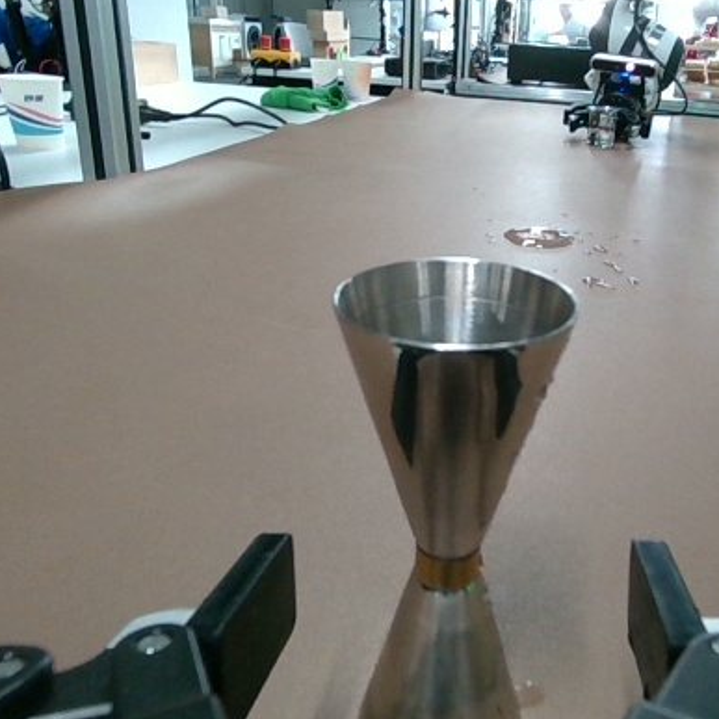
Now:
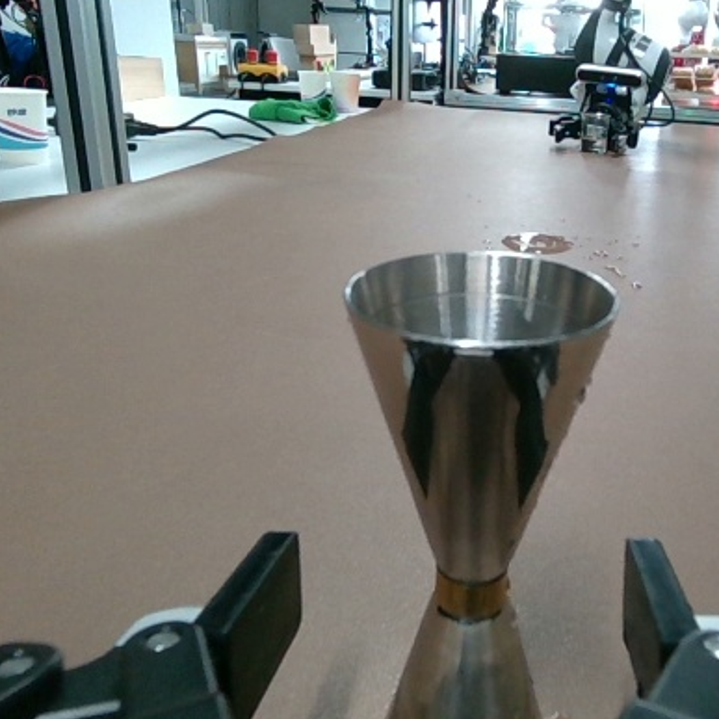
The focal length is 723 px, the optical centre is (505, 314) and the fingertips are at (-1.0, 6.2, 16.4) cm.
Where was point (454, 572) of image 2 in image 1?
[433, 549]
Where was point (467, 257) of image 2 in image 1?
[446, 263]
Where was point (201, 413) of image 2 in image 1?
[207, 399]
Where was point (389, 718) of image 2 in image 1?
[372, 681]
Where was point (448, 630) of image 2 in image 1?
[426, 602]
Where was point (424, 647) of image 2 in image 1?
[405, 618]
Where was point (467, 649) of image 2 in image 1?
[443, 619]
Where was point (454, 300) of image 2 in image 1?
[434, 302]
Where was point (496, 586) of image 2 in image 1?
[470, 562]
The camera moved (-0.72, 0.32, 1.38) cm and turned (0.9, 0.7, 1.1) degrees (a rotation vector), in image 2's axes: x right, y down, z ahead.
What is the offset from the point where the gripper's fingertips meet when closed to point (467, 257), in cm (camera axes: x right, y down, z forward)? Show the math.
Match in image 1: (446, 263)
Lens distortion: small
Corrected for the turn = (446, 263) rotated by (-0.9, -0.7, -1.1) degrees = (436, 276)
Parallax in x = 436 − 467 = -31 px
Pixels from centre = 436 − 505 = -69 px
Depth = (focal length × move right − pixels from centre × move ahead) ÷ parallax = (723 × (-0.72) − (-69) × 1.38) ÷ (-31) = (-520.56 − (-95.22)) ÷ (-31) = -425.34 ÷ (-31) = 13.7 cm
Right of the camera = (x − centre x) × depth ÷ focal length = (467 − 505) × 13.7 ÷ 723 = -0.7 cm
Down from the camera = (y − centre y) × depth ÷ focal length = (257 − 314) × 13.7 ÷ 723 = -1.1 cm
From the fingertips = (right, down, depth) − fingertips = (-0.7, -1.1, 13.7) − (-1.0, 6.2, 16.4) = (0.3, -7.3, -2.7) cm
Between the fingers? no
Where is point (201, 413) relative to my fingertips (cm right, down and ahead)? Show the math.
Match in image 1: (207, 399)
Lens distortion: small
Corrected for the turn = (207, 399) rotated by (-0.9, -0.7, -1.1) degrees = (198, 417)
Parallax in y = 417 − 413 = 4 px, too small to triangulate
Depth ≈ 31.5 cm
Right of the camera = (x − centre x) × depth ÷ focal length = (201 − 505) × 31.5 ÷ 723 = -13.2 cm
Down from the camera = (y − centre y) × depth ÷ focal length = (413 − 314) × 31.5 ÷ 723 = 4.3 cm
From the fingertips = (right, down, depth) − fingertips = (-13.2, 4.3, 31.5) − (-1.0, 6.2, 16.4) = (-12.2, -1.9, 15.1) cm
Between the fingers? no
